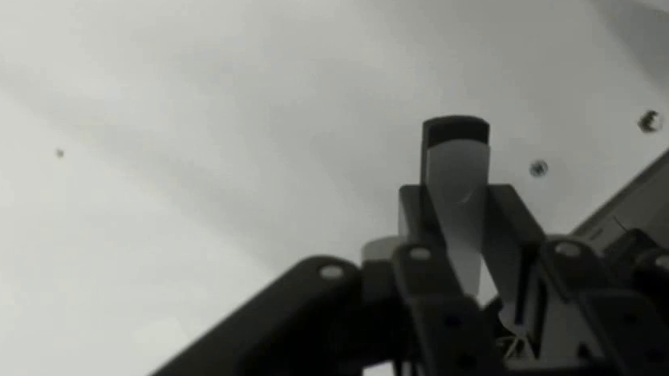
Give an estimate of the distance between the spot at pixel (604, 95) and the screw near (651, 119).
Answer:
About 26 mm
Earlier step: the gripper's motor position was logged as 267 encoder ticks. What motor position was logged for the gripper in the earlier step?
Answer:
The logged motor position was 267 encoder ticks.
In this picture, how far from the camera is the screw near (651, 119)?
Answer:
About 238 mm
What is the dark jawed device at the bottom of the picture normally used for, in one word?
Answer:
Gripping
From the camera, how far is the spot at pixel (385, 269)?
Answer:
About 123 mm
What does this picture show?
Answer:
A dark robotic gripper reaches over a pale, smooth surface with a few tiny objects scattered on it.
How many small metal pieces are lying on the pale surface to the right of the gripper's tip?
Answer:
There are two small metal pieces to the right of the gripper's tip.
